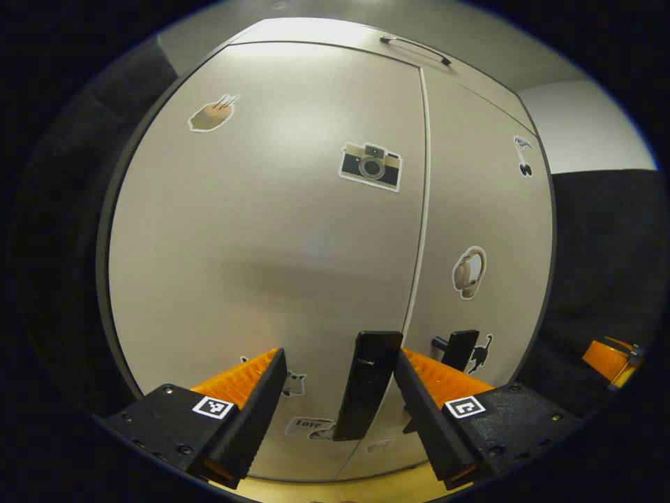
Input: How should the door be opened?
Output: Grip the handle and pull gently.
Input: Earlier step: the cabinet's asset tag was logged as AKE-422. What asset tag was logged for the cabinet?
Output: AKE-422
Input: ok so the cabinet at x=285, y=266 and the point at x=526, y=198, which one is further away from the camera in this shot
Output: I'd go with the point at x=526, y=198.
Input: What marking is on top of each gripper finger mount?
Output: Each has a small square black-and-white tag on it.
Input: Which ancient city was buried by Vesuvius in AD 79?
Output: Pompeii
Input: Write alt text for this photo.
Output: A fisheye view of a robot gripper with orange-lined fingers in front of a pale cabinet covered in stickers.
